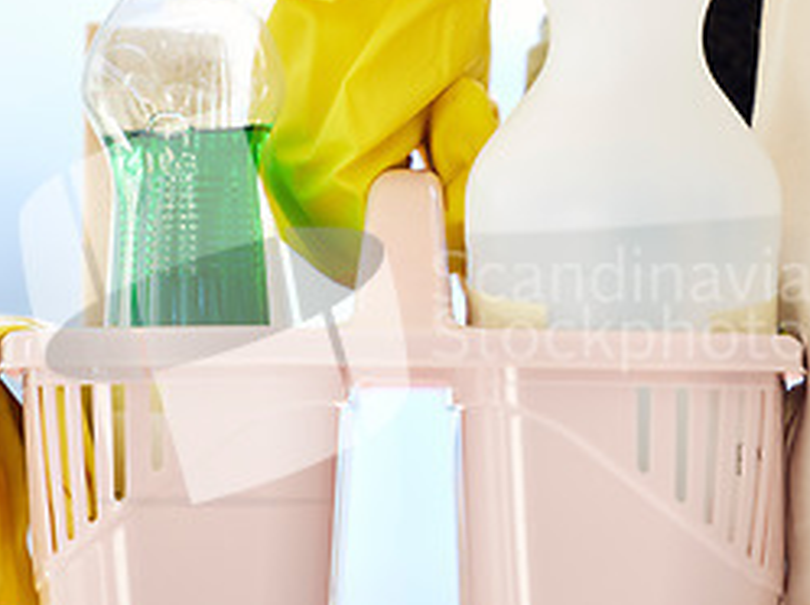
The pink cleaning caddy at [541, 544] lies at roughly eighty-seven centimetres from the camera.
